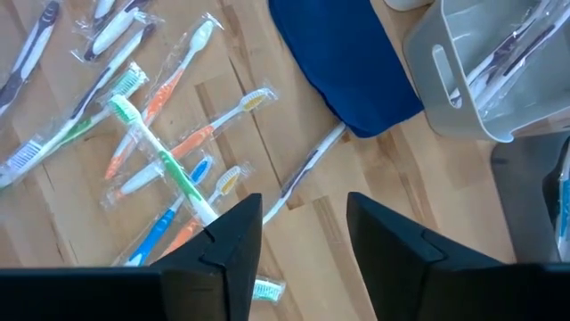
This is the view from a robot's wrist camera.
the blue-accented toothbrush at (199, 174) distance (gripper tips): 200 mm.
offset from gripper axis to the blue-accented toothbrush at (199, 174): Left by 94 mm; down by 60 mm.
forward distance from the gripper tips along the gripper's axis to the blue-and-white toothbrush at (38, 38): 206 mm.
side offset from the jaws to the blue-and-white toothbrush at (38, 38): Left by 250 mm.
